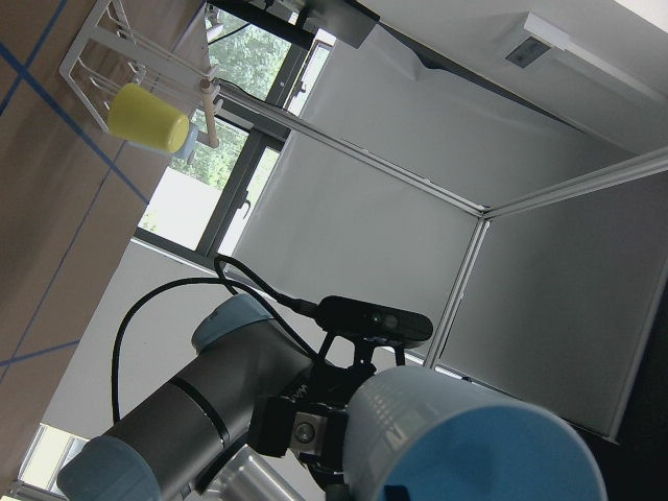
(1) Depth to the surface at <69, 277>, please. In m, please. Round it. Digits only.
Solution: 0.97
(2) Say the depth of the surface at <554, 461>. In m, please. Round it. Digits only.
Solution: 0.20
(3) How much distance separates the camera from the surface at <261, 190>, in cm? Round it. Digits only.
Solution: 277
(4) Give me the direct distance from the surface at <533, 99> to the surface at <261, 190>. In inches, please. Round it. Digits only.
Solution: 70
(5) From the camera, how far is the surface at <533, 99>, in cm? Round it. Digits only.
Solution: 302
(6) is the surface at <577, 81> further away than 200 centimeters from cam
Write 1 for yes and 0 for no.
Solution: 1
